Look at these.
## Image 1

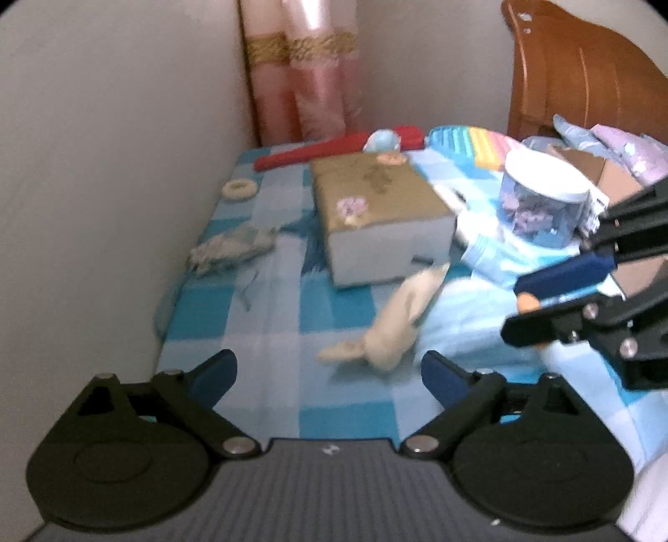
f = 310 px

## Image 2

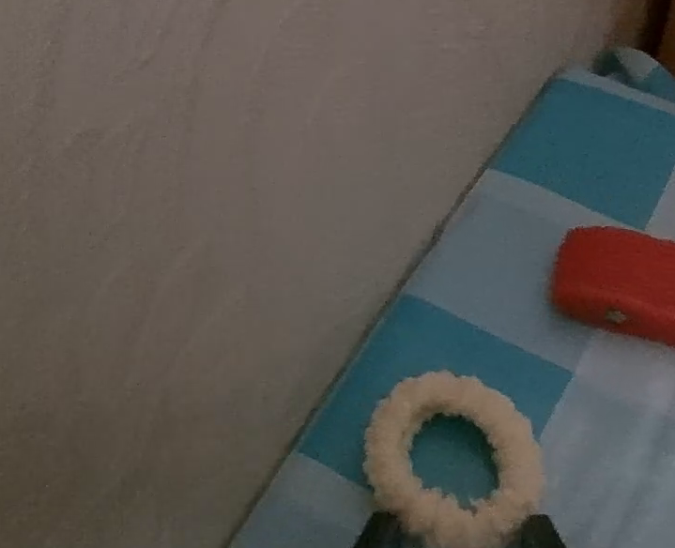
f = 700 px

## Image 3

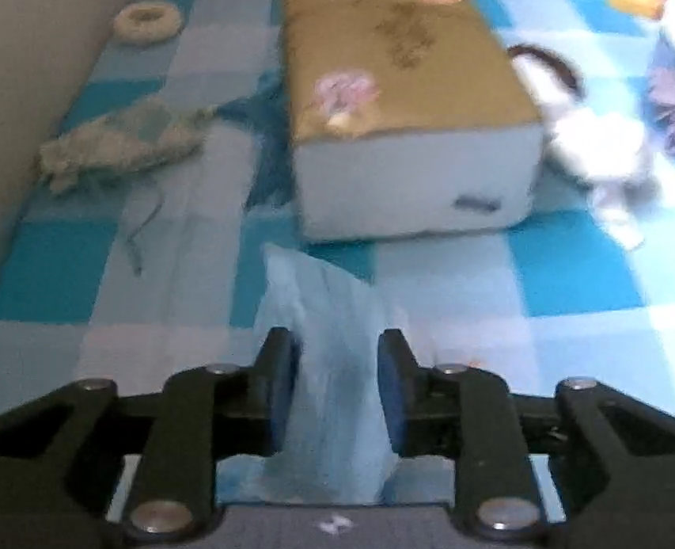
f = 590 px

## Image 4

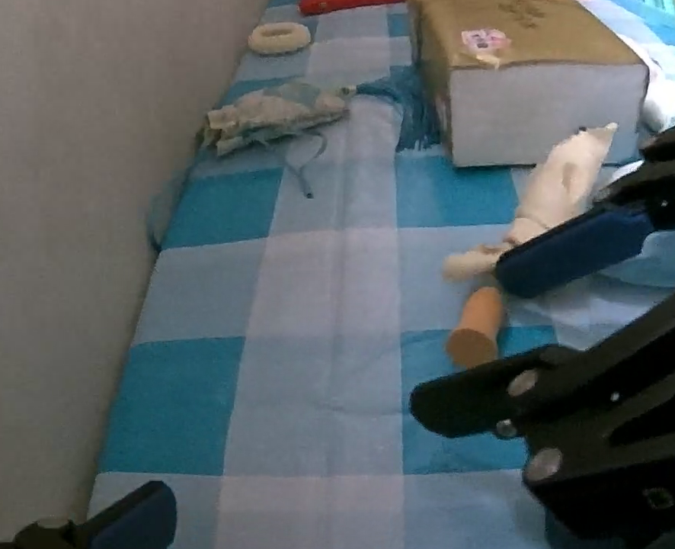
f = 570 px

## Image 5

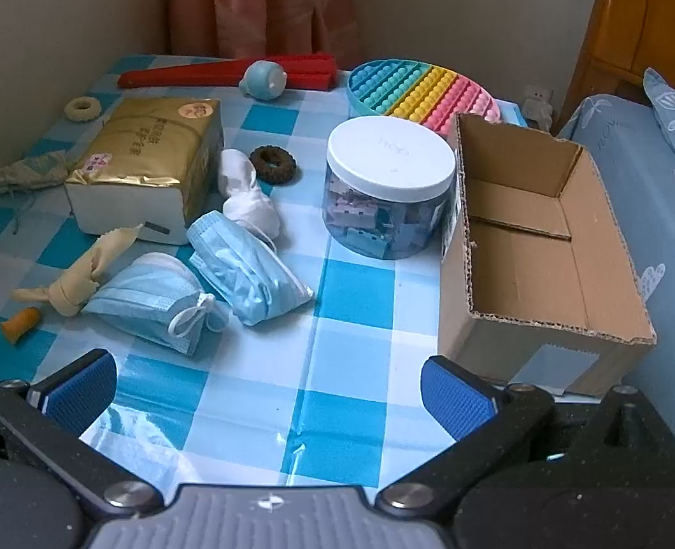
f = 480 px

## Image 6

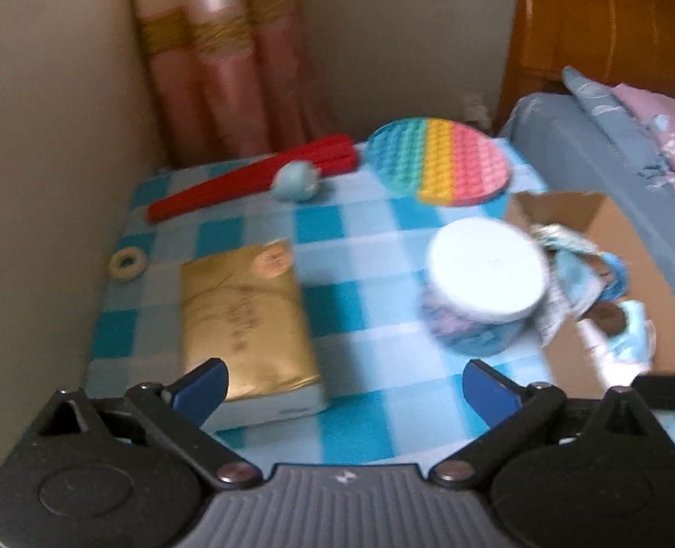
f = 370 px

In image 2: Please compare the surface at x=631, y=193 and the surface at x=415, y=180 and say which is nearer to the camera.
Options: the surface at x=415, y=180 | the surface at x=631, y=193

the surface at x=415, y=180

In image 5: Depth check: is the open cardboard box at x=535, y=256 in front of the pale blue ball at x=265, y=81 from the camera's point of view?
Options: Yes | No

Yes

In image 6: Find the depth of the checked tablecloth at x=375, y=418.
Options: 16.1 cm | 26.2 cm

26.2 cm

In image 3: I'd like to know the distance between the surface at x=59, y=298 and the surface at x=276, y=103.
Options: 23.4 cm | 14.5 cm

14.5 cm

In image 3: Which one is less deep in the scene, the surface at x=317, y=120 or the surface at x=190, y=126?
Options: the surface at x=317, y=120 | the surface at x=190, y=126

the surface at x=317, y=120

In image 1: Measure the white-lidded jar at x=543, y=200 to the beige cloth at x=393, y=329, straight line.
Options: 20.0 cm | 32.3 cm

20.0 cm

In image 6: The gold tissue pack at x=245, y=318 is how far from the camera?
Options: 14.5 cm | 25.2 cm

25.2 cm

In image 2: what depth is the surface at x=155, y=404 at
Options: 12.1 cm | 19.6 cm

12.1 cm

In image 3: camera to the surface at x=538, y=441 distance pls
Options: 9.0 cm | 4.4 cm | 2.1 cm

9.0 cm

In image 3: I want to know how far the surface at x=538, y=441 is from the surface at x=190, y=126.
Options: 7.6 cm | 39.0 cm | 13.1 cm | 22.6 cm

22.6 cm

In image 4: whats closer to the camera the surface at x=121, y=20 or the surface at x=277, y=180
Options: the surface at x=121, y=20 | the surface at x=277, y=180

the surface at x=121, y=20

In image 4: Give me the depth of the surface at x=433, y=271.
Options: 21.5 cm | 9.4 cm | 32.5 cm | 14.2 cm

21.5 cm

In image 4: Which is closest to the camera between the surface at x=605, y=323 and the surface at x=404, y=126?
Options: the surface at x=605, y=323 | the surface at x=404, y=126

the surface at x=605, y=323

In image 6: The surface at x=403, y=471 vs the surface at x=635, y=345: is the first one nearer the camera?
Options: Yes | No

Yes

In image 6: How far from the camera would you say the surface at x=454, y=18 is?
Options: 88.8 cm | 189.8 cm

88.8 cm

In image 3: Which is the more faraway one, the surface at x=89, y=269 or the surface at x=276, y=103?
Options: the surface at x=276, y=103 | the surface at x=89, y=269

the surface at x=276, y=103

